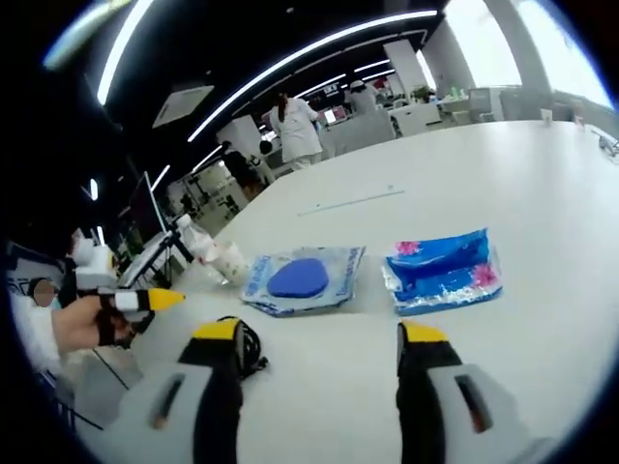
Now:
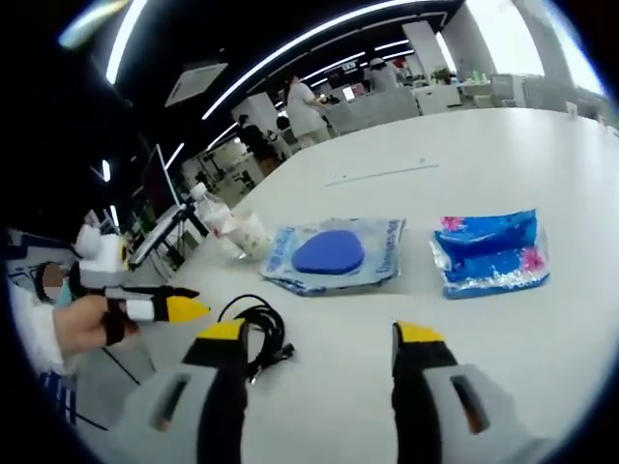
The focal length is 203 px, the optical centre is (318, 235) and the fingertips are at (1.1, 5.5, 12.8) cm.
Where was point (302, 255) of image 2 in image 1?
[275, 281]
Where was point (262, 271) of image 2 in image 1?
[242, 295]
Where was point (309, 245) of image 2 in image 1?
[282, 272]
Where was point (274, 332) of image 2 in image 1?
[251, 347]
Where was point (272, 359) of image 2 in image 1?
[250, 370]
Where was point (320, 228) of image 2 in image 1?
[292, 256]
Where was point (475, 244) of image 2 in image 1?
[423, 266]
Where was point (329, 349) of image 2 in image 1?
[297, 361]
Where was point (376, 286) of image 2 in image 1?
[336, 307]
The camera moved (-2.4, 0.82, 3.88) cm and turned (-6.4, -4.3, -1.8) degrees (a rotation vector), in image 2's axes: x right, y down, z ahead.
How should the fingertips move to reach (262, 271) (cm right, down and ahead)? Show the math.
In image 1: (242, 295)
Lens distortion: small
With the camera's turn undone = (242, 295) rotated by (6.4, 4.3, 1.8) degrees = (259, 268)
Disparity in x = 259 − 262 = -3 px, too small to triangulate
Depth ≈ 31.1 cm
Right of the camera ≈ -8.9 cm
Down from the camera ≈ 5.7 cm
From the fingertips = (right, down, depth) − fingertips = (-8.9, 5.7, 31.1) − (1.1, 5.5, 12.8) = (-10.0, 0.2, 18.3) cm
Would the fingertips close on that exact spot? no
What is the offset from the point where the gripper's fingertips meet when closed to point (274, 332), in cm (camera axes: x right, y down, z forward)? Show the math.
In image 1: (251, 347)
Lens distortion: too large to triangulate
Depth ≈ 21.0 cm
Right of the camera ≈ -5.1 cm
Down from the camera ≈ 11.1 cm
From the fingertips = (right, down, depth) − fingertips = (-5.1, 11.1, 21.0) − (1.1, 5.5, 12.8) = (-6.2, 5.6, 8.2) cm
Would the fingertips close on that exact spot? no
